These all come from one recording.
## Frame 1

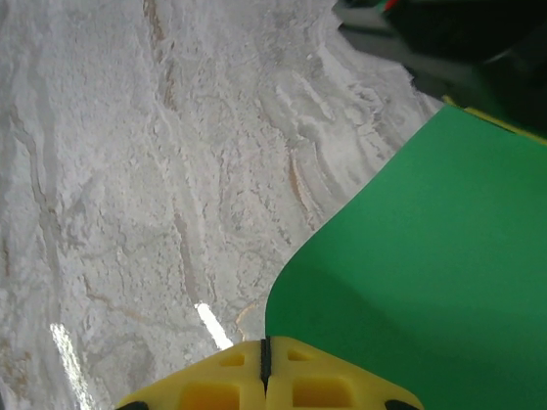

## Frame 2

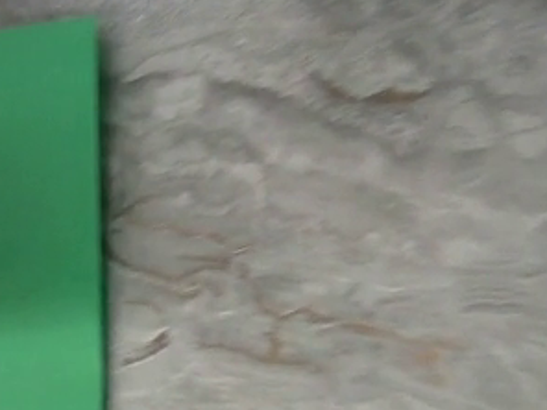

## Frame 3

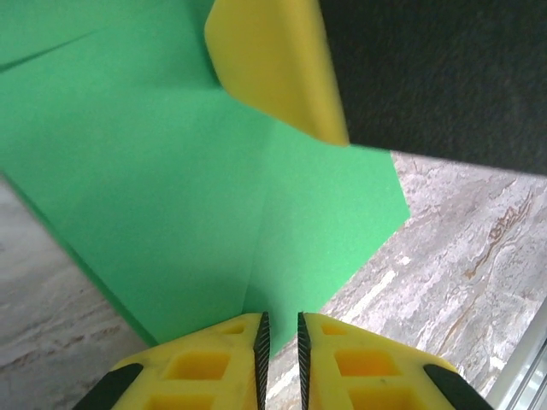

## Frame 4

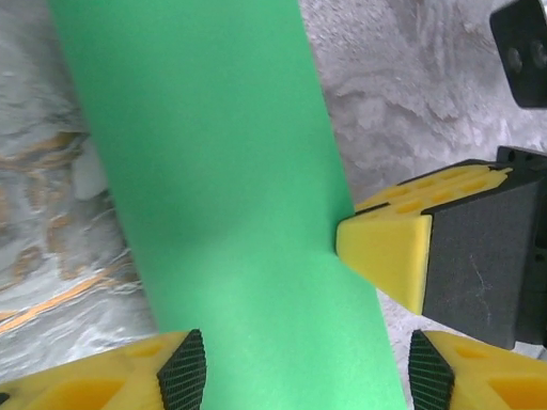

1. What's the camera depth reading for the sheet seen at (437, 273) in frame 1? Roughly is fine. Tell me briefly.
About 11 centimetres from the camera.
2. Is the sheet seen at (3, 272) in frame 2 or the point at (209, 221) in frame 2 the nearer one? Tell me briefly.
Closer: the point at (209, 221) in frame 2
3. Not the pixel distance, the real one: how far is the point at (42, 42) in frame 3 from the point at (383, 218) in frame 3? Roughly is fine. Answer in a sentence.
It's about 11 centimetres.
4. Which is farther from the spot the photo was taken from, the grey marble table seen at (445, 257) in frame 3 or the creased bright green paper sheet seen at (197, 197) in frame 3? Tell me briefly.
The grey marble table, I'd say.
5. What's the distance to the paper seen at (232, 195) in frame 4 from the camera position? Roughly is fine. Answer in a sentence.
That's 14 centimetres.
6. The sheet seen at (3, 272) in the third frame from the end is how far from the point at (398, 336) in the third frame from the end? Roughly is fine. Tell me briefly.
Just about 17 centimetres.
